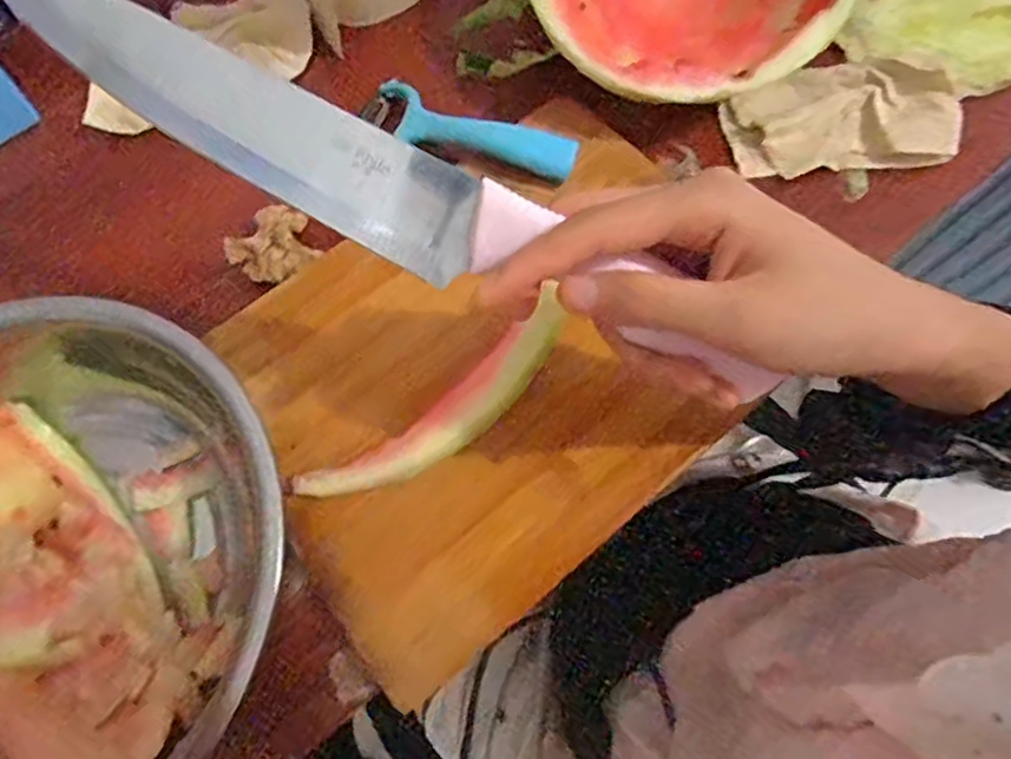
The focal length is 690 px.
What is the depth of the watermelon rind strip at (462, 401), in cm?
32.4
